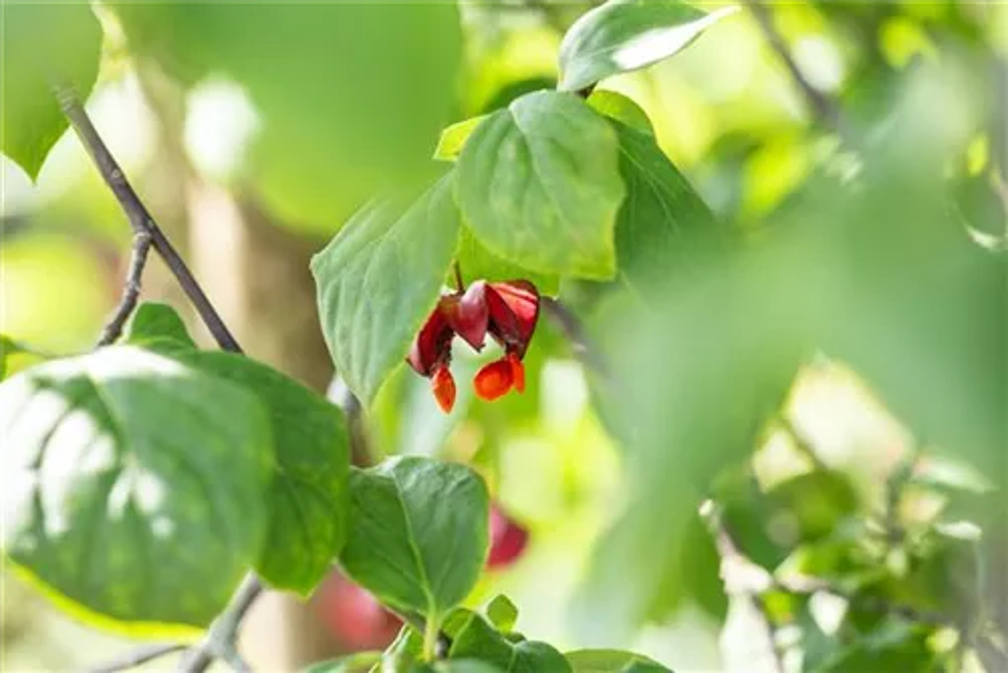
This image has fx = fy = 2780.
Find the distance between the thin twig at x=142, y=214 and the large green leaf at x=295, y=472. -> About 0.081 metres
